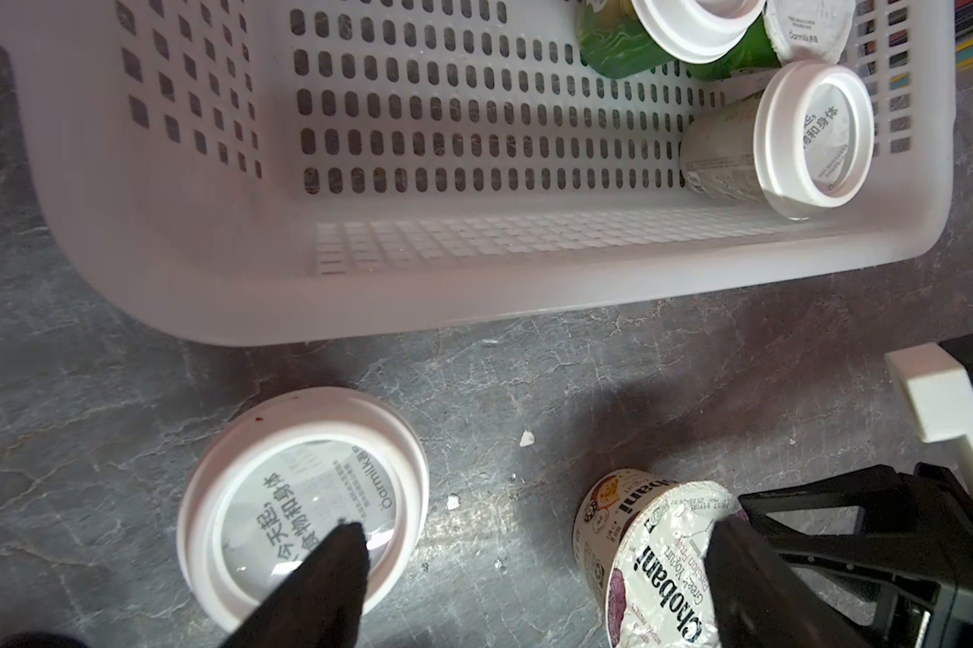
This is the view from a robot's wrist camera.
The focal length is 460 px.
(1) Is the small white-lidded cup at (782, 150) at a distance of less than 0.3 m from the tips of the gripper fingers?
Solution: yes
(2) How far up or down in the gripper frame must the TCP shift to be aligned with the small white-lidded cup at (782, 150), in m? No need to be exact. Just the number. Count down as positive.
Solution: -0.04
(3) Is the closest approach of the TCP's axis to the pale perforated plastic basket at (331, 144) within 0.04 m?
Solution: no
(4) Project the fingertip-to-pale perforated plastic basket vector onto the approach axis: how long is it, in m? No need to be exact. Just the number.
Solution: 0.15
